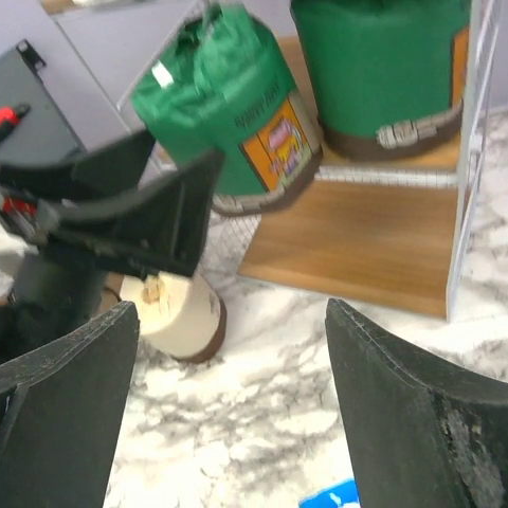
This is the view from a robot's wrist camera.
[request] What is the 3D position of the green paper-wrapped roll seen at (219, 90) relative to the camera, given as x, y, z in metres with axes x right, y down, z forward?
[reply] (-0.017, -0.100, 0.251)
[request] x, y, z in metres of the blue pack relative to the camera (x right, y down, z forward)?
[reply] (0.078, 0.197, 0.345)
